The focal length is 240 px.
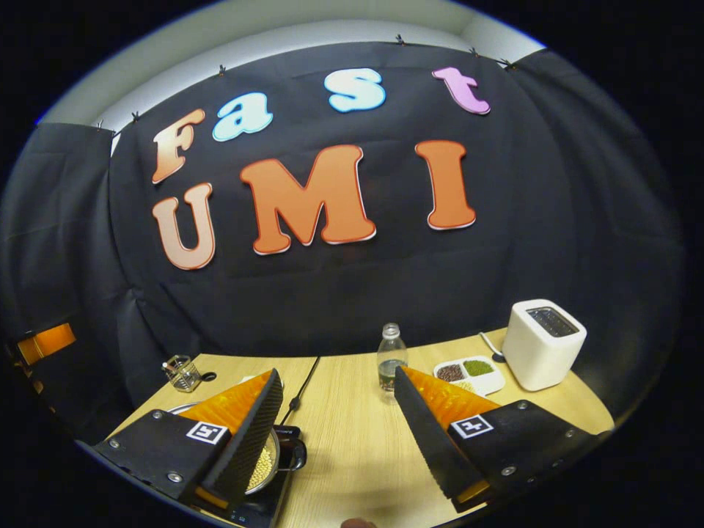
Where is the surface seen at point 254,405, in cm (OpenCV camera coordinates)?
(-4.8, 8.2, 9.1)

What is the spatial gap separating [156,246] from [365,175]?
28.89 inches

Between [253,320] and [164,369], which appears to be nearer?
[164,369]

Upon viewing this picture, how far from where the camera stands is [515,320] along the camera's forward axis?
0.422 metres

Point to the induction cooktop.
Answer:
(262, 506)

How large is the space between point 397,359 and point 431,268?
1.120 ft

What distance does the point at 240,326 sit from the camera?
0.676m

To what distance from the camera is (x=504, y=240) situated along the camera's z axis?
0.615 meters

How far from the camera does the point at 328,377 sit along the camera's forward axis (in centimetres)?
53.6

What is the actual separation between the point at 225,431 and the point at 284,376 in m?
0.561

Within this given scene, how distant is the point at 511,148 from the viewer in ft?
1.806

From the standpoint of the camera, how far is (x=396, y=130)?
55.2 centimetres

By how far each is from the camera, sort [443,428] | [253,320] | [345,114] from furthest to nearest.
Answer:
[253,320]
[345,114]
[443,428]

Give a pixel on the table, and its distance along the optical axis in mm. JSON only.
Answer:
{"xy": [361, 440], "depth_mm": 319}

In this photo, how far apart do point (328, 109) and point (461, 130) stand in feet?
1.319

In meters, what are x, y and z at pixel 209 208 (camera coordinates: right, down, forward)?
(-0.419, -0.191, 0.588)

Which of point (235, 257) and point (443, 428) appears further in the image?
point (235, 257)

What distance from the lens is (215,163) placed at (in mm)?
565

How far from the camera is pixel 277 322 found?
2.200ft
